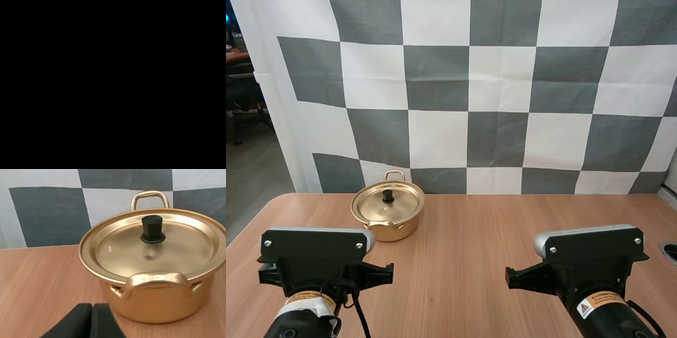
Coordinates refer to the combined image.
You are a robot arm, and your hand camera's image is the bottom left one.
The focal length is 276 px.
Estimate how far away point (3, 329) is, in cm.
31.5
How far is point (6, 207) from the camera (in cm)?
54.3
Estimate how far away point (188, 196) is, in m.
0.445
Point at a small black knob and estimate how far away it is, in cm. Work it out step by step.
Pixel: (152, 229)
Edge pixels: (153, 215), (153, 243)
Apparent size = 243 - 215 = 28 px
Real size ~ 3.2 cm
Distance = focal length * real size / apparent size = 276 * 3.2 / 28 = 31.5 cm
